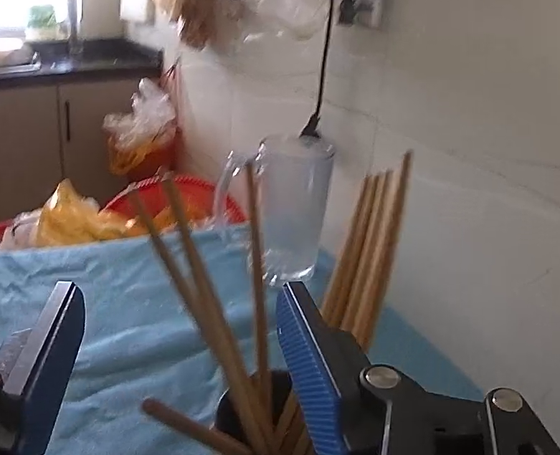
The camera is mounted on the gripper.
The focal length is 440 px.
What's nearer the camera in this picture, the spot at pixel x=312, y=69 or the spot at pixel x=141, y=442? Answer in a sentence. That's the spot at pixel x=141, y=442.
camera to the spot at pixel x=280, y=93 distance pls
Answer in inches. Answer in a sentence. The spot at pixel x=280, y=93 sits about 31.5in away.
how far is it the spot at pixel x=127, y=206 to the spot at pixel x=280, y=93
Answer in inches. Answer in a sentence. I'd say 16.1in.
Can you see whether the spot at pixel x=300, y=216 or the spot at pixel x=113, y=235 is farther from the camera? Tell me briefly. Farther: the spot at pixel x=113, y=235
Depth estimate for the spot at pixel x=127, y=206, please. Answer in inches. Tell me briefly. Roughly 36.1in.
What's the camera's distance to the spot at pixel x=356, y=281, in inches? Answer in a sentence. The depth is 9.5in.
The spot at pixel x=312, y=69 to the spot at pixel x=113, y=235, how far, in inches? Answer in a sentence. They're about 19.2in apart.
